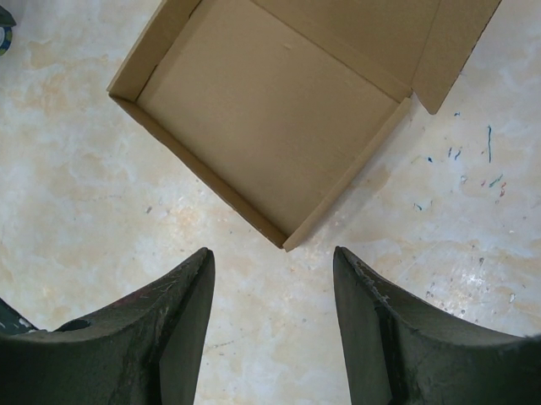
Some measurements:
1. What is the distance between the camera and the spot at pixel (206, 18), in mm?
310 millimetres or so.
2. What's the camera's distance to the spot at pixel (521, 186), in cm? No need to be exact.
23 centimetres.
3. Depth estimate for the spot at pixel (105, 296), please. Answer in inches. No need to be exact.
The camera is 13 inches from the spot at pixel (105, 296).
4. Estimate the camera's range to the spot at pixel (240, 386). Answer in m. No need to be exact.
Its depth is about 0.29 metres.
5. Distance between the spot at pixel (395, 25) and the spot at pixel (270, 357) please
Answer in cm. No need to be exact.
I get 25 centimetres.
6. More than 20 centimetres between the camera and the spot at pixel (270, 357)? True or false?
True.
